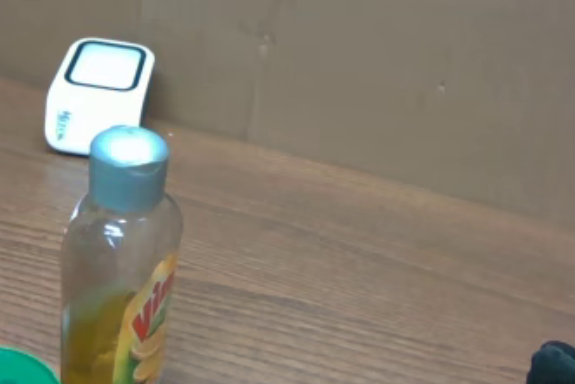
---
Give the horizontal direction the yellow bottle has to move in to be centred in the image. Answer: right
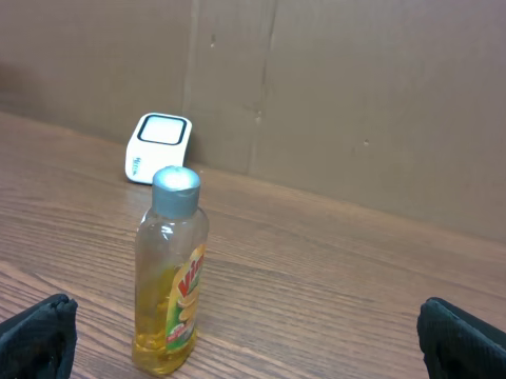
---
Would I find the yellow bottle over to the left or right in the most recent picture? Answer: left
